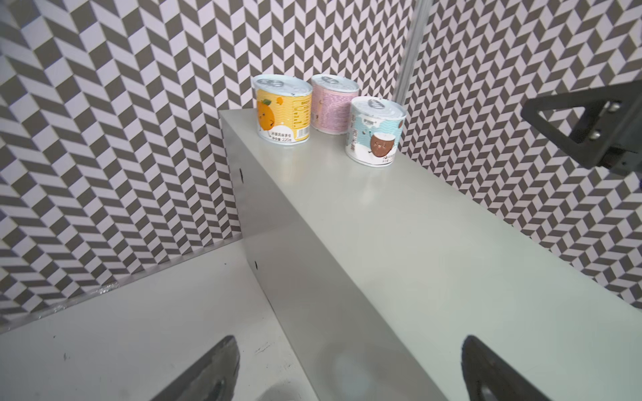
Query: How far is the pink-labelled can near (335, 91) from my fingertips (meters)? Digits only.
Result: 0.322
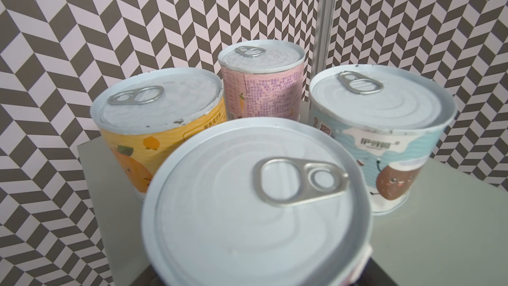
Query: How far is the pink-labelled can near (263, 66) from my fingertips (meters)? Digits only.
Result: 0.118
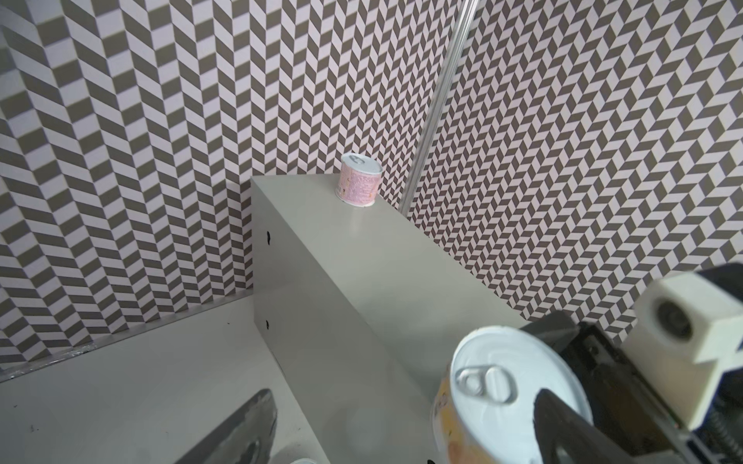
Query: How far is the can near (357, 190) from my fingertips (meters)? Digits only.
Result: 0.393
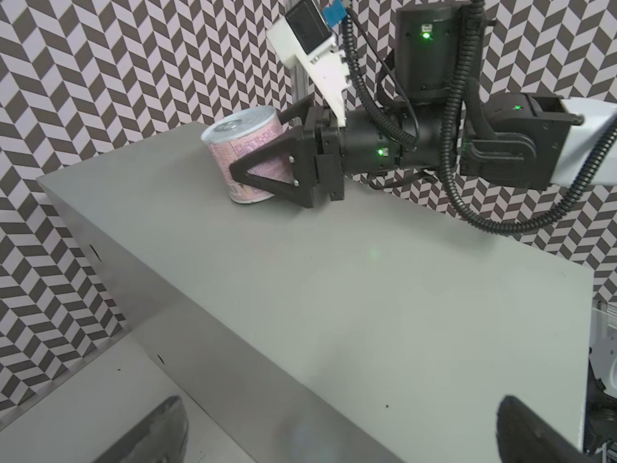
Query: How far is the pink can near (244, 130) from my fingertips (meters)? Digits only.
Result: 0.250
